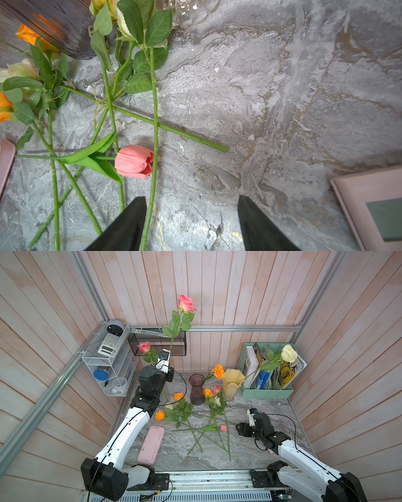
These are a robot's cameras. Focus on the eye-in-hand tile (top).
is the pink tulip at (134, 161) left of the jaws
Yes
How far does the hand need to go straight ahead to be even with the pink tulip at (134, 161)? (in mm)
Something like 62 mm.
